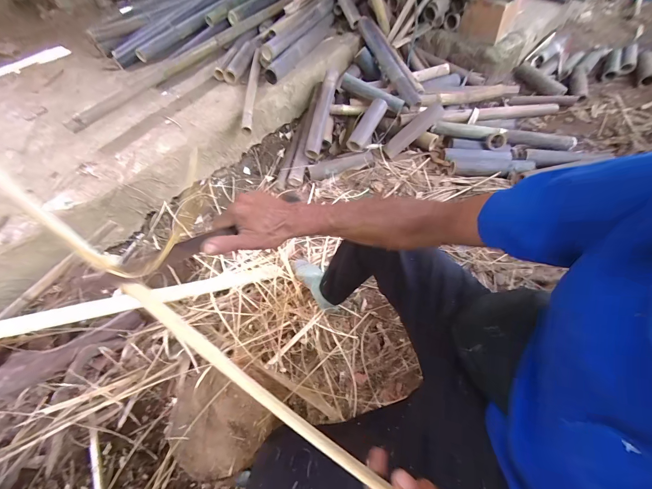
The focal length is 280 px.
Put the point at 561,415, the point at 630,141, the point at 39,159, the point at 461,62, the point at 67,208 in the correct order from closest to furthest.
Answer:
the point at 561,415
the point at 67,208
the point at 39,159
the point at 630,141
the point at 461,62

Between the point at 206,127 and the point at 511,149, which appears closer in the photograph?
the point at 206,127

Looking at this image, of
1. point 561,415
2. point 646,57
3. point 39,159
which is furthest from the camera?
point 646,57

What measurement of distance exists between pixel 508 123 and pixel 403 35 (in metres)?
0.799

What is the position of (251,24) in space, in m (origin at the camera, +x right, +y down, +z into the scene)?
(-0.437, -1.283, 1.622)

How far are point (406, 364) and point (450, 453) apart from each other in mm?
520

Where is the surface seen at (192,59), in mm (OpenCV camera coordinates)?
(-680, -943, 1416)

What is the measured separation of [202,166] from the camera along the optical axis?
4.197ft

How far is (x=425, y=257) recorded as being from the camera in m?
0.575

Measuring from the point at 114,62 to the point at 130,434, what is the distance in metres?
1.830

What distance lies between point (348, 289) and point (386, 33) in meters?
1.660

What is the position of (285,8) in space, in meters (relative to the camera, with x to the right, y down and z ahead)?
(-0.234, -1.367, 1.605)

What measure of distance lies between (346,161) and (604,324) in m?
1.223

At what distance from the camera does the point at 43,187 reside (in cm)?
105.6

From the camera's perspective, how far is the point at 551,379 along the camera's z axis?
28.2cm

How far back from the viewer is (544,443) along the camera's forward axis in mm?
287

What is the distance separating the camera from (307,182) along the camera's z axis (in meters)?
1.338

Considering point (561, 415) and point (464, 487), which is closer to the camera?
point (561, 415)

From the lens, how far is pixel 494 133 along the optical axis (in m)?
1.360

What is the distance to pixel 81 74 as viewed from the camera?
1507mm

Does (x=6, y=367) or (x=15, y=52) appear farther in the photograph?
(x=15, y=52)

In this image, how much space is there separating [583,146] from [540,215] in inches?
61.29

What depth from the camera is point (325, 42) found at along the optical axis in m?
1.546
